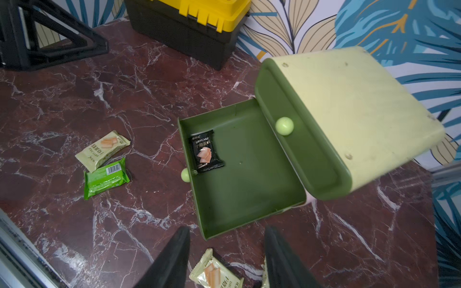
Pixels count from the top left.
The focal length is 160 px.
Turned a quarter turn counterclockwise, would the black packet at (200, 140) sit above the bright green packet at (109, 176) in the picture? -> yes
If the frame were rotated by two half-turns, where would the pale yellow packet at (100, 151) sit relative to the black packet at (200, 140), left or right? -> left
Mirror this picture across its vertical midline: is the bright green packet at (109, 176) now right or left of centre? -> right
